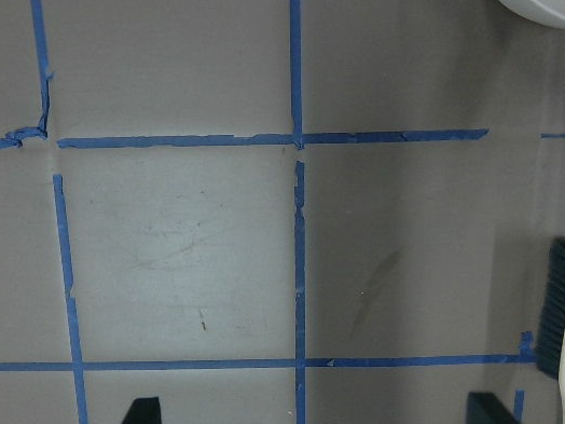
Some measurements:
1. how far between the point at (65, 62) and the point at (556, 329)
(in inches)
21.7 in
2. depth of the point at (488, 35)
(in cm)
47.3 cm
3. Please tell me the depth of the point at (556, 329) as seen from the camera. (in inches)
20.2 in
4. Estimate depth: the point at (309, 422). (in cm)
54.3 cm
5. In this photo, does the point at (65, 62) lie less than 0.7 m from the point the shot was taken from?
yes
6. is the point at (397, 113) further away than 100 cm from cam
no
